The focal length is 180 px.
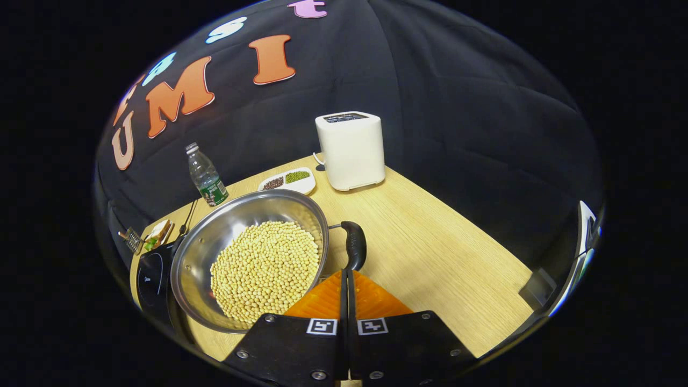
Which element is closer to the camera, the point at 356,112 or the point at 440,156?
the point at 356,112

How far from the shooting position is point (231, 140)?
1.738 feet

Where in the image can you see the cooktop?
(151, 279)

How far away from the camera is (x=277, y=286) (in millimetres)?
175

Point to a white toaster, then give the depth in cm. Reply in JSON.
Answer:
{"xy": [351, 150], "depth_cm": 30.1}

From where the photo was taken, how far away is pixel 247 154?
1.931 feet

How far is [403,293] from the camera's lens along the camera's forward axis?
16.0cm

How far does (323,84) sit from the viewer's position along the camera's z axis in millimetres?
553

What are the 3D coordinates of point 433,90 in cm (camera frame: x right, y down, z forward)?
(35.2, -48.4, 49.0)

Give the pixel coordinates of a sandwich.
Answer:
[157, 232]

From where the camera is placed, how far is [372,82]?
0.590m

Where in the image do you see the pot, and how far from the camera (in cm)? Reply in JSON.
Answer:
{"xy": [215, 236], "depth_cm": 23.2}

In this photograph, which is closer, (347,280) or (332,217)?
(347,280)

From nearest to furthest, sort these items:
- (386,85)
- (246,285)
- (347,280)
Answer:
1. (347,280)
2. (246,285)
3. (386,85)

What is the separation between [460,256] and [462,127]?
1.870 feet

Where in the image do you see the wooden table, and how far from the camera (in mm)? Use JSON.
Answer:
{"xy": [430, 242], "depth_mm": 213}

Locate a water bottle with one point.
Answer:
(206,174)

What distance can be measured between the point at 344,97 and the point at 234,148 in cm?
50.8

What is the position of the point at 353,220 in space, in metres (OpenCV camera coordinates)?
(0.015, 0.043, 0.288)

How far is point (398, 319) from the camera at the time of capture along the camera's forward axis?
0.062 metres

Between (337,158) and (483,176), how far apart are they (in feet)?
1.862

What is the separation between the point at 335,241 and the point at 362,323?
0.189 metres

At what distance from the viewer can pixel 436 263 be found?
7.16 inches
